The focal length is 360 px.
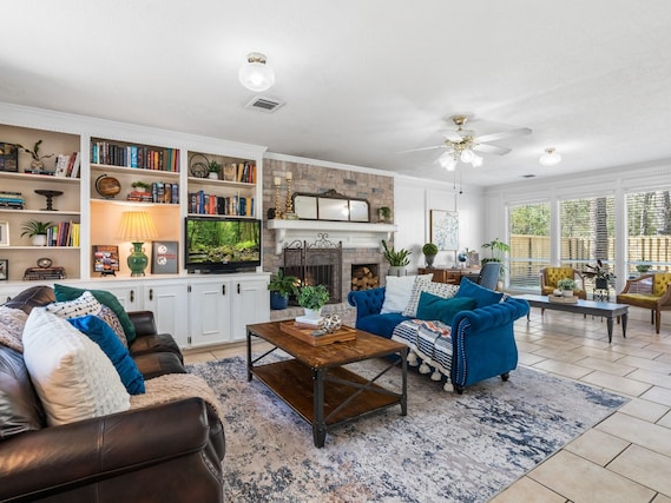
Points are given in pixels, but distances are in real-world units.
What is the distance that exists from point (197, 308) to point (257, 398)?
5.41 ft

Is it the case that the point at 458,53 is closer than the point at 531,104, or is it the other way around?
the point at 458,53

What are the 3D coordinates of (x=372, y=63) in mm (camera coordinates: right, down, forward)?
(251, -1308, 2527)

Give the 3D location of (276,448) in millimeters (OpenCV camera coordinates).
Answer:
(-344, 1143, 2105)

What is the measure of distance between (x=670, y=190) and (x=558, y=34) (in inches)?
194

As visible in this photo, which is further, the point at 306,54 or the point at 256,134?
the point at 256,134

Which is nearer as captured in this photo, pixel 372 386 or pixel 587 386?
pixel 372 386

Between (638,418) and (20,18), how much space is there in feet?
14.8

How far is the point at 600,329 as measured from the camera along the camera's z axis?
5026mm

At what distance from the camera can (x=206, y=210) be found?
168 inches

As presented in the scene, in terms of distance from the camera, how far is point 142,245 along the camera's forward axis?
3.90m

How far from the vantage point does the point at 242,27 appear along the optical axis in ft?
6.89

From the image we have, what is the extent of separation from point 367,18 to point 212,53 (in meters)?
1.04

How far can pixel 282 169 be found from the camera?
5.09 metres

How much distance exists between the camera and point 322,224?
17.3ft

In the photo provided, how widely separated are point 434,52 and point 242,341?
3525 millimetres

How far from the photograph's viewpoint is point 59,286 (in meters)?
2.41

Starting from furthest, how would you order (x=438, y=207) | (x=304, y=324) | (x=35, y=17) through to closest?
1. (x=438, y=207)
2. (x=304, y=324)
3. (x=35, y=17)

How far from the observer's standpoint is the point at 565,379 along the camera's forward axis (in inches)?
125

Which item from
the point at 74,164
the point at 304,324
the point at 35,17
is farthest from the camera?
the point at 74,164

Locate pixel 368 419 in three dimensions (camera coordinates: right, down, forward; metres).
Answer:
(0.22, 1.13, 2.43)

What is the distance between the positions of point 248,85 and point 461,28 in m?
1.34

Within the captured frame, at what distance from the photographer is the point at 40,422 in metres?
1.17
